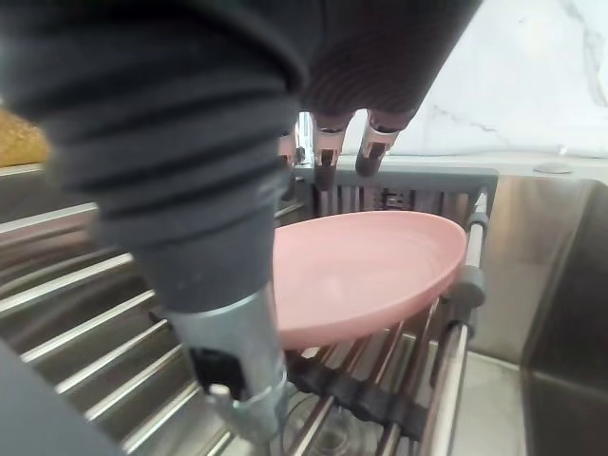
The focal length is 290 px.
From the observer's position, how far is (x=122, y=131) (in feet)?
0.140

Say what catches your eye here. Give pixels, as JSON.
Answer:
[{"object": "dish", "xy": [379, 266]}]

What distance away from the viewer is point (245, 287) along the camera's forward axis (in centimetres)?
6.2

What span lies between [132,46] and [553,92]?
17.57 inches

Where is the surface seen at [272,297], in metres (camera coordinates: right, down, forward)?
(-0.006, 0.015, 0.073)

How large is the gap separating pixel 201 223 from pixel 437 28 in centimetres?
6.3

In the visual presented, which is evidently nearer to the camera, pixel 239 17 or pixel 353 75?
pixel 239 17

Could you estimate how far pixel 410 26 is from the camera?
0.197 feet

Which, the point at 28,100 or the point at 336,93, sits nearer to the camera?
the point at 28,100

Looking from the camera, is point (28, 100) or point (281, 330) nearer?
point (28, 100)

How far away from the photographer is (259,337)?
0.069m

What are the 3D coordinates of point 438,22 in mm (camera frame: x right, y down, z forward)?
(29, -45, 59)

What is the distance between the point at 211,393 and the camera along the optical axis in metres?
0.071

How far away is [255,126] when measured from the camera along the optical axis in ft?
0.168

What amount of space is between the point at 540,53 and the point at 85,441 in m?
0.488

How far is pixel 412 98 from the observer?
0.087 meters

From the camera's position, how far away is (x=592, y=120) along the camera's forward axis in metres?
0.311

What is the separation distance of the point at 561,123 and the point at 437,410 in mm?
411
